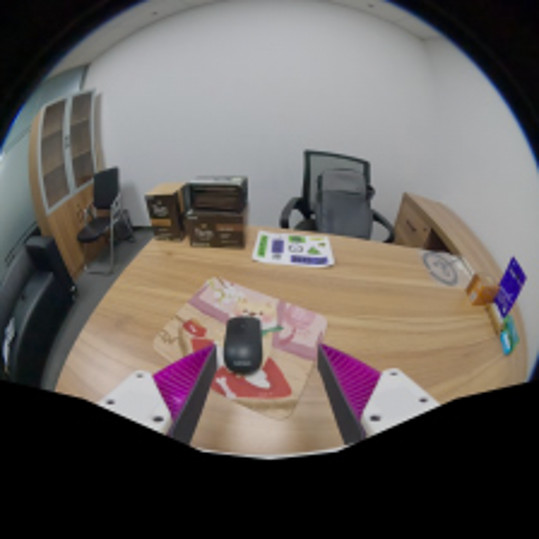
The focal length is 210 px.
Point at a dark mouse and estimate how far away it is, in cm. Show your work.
Position in the image: (241, 350)
Opposite edges: (224, 346), (261, 346)
Size in the image = 261 - 224 = 37 px
Actual size ≈ 5.4 cm
Depth = focal length · actual size / size in the image = 210 · 5.4 / 37 = 30.6 cm
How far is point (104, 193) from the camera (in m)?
1.378
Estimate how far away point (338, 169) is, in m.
1.055
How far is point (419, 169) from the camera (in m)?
1.279
